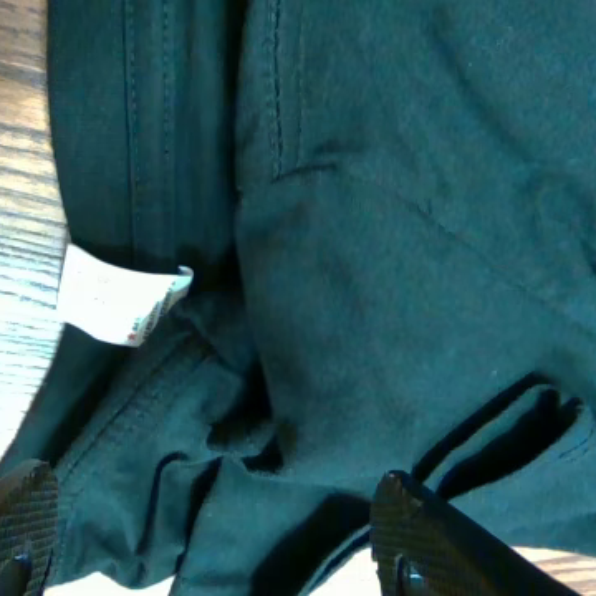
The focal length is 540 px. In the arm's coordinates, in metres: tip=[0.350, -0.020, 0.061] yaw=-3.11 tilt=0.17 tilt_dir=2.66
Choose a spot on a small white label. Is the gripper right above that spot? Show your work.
Small white label: pixel (115, 300)
Going straight down, the gripper lands at: (181, 304)
Error right in the picture ≈ -0.018 m
Error up in the picture ≈ 0.003 m
Picture right, in the arm's axes = (cos(yaw), sin(yaw)) = (cos(-3.11), sin(-3.11)) = (-1.000, -0.032)
Picture up, in the arm's axes = (-sin(yaw), cos(yaw)) = (0.032, -1.000)
Move = error right × picture right + error up × picture up = -0.018 × (-1.000, -0.032) + 0.003 × (0.032, -1.000) = (0.018, -0.002) m
New position = tip + move = (0.350, -0.020) + (0.018, -0.002) = (0.368, -0.022) m
Length of the move = √(0.018² + (-0.002)²) = 0.018 m
Lined up (within 0.02 m)? 0.018 < 0.02, so yes
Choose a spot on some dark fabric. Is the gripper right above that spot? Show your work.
Dark fabric: pixel (436, 176)
Going straight down, the gripper lands at: (181, 304)
Error right in the picture ≈ 0.067 m
Error up in the picture ≈ 0.035 m
Picture right, in the arm's axes = (cos(yaw), sin(yaw)) = (cos(-3.11), sin(-3.11)) = (-1.000, -0.032)
Picture up, in the arm's axes = (-sin(yaw), cos(yaw)) = (0.032, -1.000)
Move = error right × picture right + error up × picture up = 0.067 × (-1.000, -0.032) + 0.035 × (0.032, -1.000) = (-0.066, -0.037) m
New position = tip + move = (0.350, -0.020) + (-0.066, -0.037) = (0.284, -0.057) m
Length of the move = √((-0.066)² + (-0.037)²) = 0.076 m
Lined up (within 0.02 m)? 0.076 ≥ 0.02, so no
